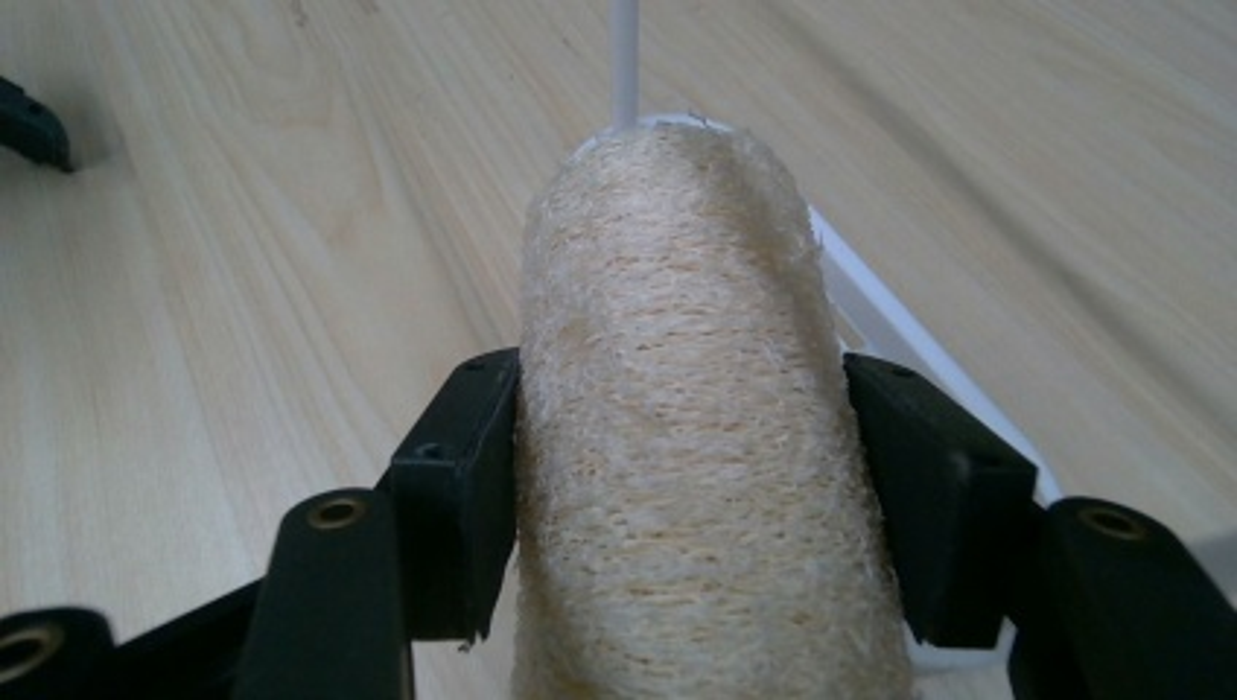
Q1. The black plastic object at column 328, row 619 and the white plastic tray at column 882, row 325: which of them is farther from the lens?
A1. the white plastic tray

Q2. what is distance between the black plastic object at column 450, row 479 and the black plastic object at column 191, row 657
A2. 3.5cm

